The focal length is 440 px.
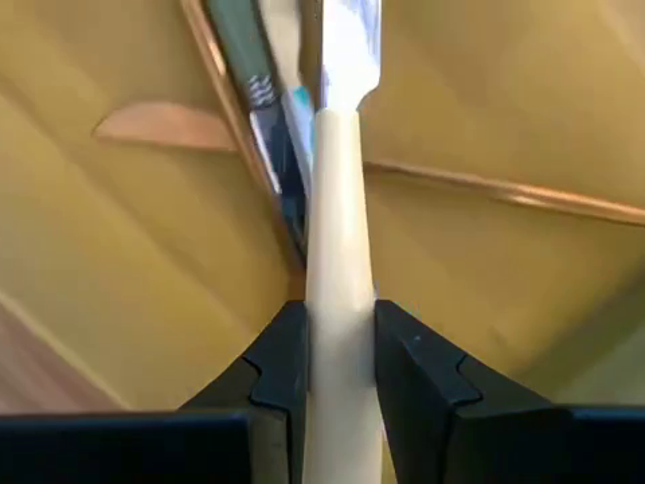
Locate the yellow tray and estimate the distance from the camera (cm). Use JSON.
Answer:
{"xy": [65, 230], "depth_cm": 15.3}

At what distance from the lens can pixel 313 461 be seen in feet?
0.311

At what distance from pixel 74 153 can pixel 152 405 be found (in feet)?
0.329

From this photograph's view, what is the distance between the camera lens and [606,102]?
6.04 inches

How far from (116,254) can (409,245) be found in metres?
0.107

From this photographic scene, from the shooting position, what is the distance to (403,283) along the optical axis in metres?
0.163

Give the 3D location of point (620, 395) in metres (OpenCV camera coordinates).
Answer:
(0.097, 0.050, 0.146)

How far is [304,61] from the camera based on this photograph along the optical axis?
0.454 ft

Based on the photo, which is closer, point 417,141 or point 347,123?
point 347,123

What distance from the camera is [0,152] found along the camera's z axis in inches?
5.72

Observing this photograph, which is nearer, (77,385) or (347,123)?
(347,123)

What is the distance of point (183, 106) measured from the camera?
0.479 ft

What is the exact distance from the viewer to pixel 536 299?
0.167 m

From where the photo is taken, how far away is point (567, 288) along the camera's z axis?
167 millimetres

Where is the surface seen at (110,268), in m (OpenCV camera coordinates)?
(-0.079, 0.010, 0.157)

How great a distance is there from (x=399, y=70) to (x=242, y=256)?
0.276ft

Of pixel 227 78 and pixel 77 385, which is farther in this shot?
pixel 77 385

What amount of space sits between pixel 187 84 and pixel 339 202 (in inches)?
3.02
